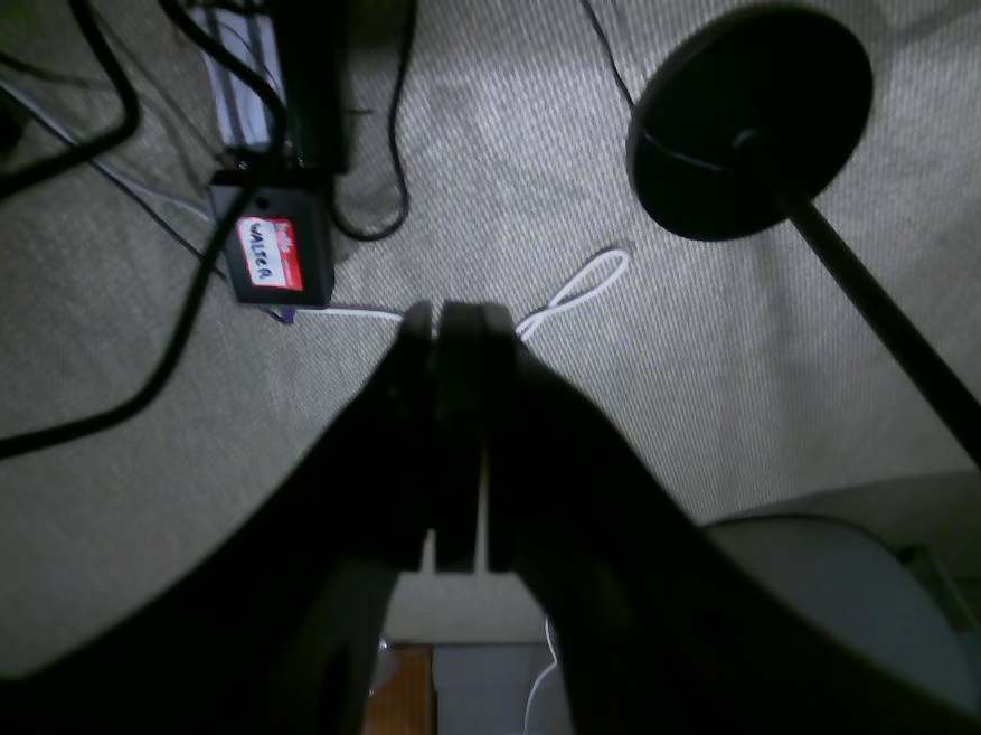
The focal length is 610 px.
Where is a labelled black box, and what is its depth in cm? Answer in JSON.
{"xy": [273, 254], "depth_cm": 58.7}
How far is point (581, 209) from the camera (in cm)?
62.8
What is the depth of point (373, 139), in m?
0.57
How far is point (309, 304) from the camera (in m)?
0.63
